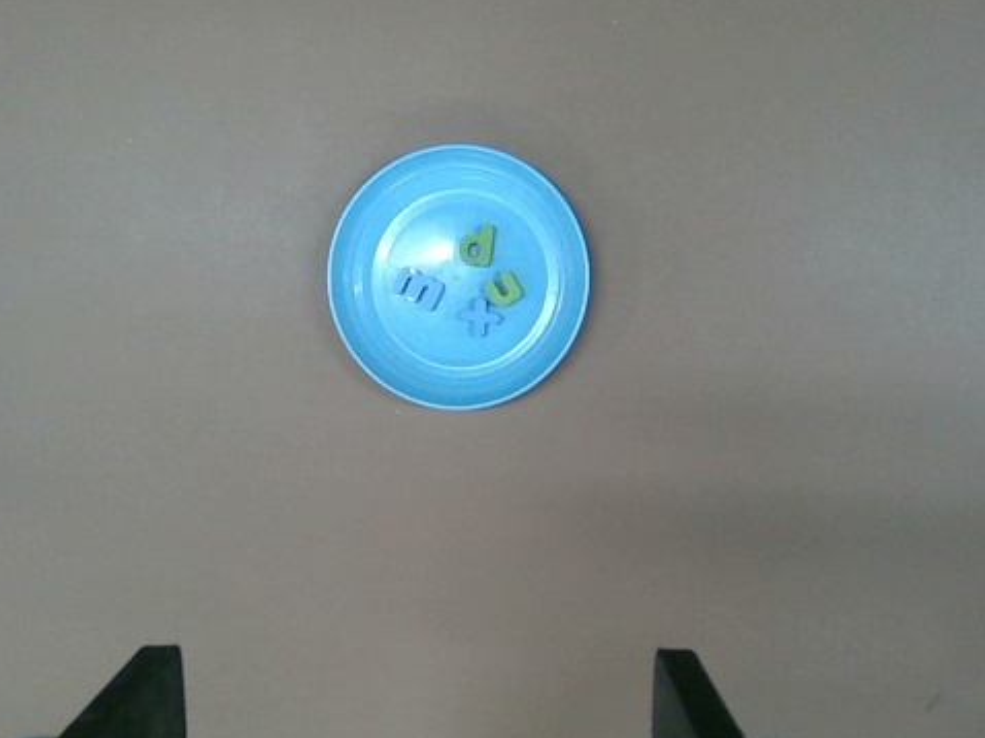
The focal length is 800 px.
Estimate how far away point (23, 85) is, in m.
0.628
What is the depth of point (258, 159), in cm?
62.5
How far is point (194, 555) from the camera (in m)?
0.667
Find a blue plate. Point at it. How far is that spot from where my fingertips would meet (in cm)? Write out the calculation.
Where the fingertips would meet: pixel (417, 694), depth ~ 16.4 cm
Blue plate: pixel (534, 349), depth ~ 61.8 cm
Forward = object depth - fingertip depth = 61.8 - 16.4 = 45.4 cm
Right of the fingertips ~ 6.2 cm
Down from the fingertips ~ -9.5 cm
Distance = sqrt(forward**2 + right**2 + down**2) = sqrt(45.4**2 + 6.2**2 + (-9.5)**2) = 46.8 cm
